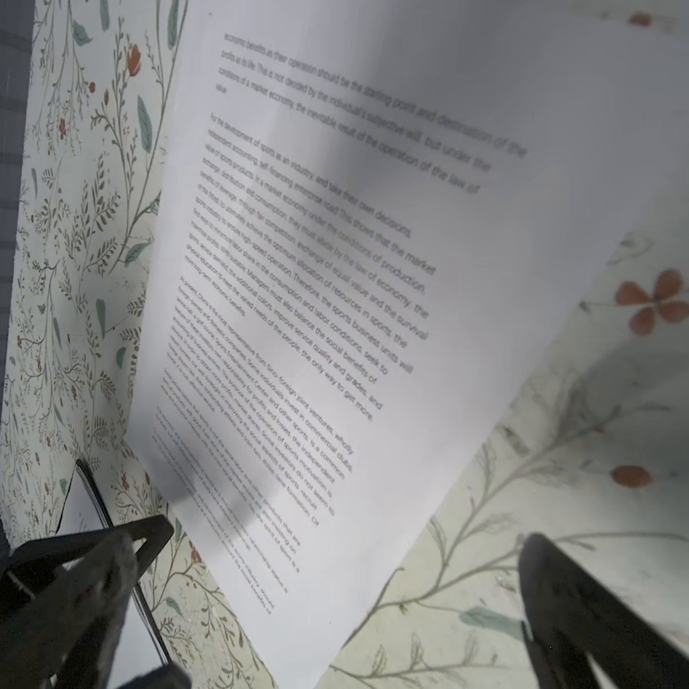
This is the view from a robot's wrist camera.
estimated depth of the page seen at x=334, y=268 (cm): 15.3
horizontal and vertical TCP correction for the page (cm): 0.4 right / 4.1 up
